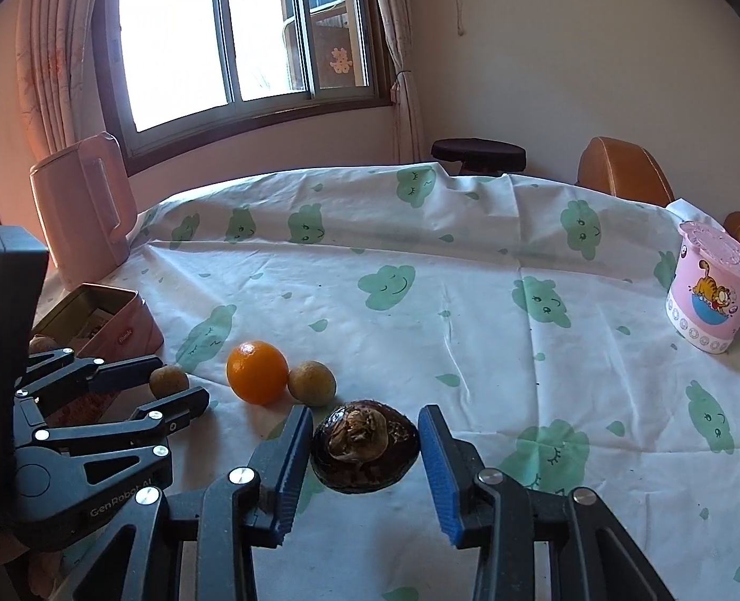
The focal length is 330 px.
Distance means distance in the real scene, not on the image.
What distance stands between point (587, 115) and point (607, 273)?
2.153 m

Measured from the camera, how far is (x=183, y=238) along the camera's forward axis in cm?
38.3

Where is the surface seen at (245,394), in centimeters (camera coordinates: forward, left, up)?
(16.6, 6.9, -5.1)

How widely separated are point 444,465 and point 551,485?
0.084m

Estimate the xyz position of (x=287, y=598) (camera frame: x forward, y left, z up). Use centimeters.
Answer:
(8.7, 3.3, -11.9)

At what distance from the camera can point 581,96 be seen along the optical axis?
1496mm

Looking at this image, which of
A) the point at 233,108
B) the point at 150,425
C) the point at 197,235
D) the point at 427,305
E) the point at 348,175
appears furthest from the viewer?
the point at 233,108

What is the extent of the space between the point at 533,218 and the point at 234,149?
134.0cm

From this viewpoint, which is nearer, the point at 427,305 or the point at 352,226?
the point at 427,305

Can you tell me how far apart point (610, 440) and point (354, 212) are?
0.973 ft

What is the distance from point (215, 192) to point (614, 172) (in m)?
1.203

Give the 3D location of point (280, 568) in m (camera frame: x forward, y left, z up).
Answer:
(0.098, 0.038, -0.112)

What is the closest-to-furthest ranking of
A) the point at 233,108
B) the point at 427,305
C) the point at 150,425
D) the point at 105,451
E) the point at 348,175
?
1. the point at 105,451
2. the point at 150,425
3. the point at 427,305
4. the point at 348,175
5. the point at 233,108

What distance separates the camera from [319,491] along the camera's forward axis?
13.0 centimetres

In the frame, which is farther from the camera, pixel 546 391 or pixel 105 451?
pixel 546 391

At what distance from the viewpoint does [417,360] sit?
0.192 metres

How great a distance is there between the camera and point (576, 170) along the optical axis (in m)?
1.798

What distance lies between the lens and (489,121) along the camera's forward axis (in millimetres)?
1961

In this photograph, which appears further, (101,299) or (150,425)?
(101,299)

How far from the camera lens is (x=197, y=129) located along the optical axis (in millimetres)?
1095

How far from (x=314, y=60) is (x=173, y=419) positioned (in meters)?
1.943

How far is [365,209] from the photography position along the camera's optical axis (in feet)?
1.075

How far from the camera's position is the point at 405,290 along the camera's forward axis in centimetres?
25.7
